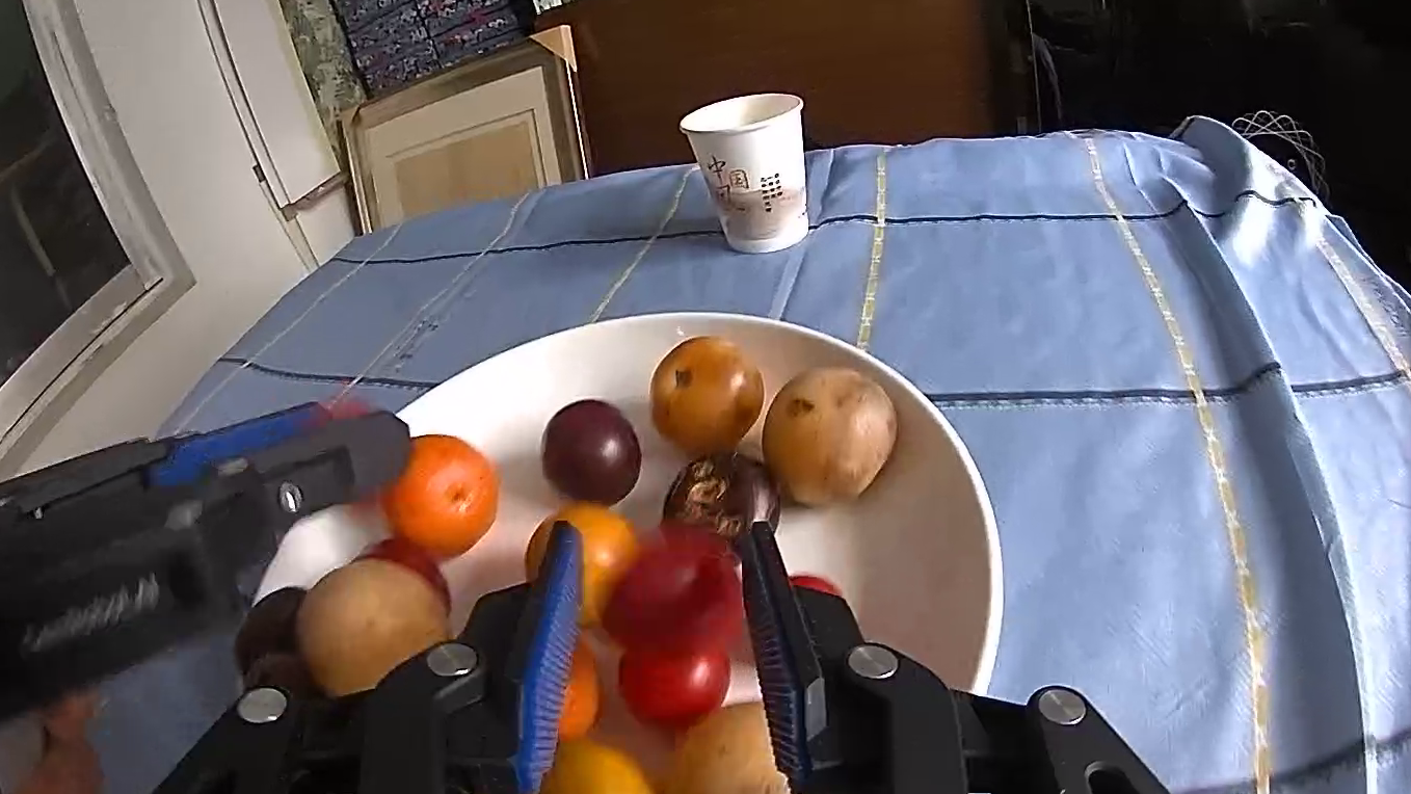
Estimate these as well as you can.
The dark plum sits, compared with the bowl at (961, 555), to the left in the photo.
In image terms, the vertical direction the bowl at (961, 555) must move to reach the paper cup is up.
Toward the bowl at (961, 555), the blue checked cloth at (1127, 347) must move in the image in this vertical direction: down.
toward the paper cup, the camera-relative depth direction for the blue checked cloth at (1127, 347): farther
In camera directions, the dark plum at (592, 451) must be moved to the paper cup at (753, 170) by 7.5 centimetres to the right, 14.2 centimetres up and 12.1 centimetres forward.
